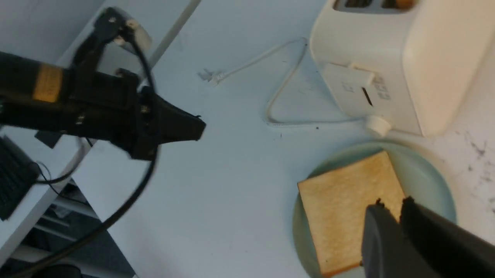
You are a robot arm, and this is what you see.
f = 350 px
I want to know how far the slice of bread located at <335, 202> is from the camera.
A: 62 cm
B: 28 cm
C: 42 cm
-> C
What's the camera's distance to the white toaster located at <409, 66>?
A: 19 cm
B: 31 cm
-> B
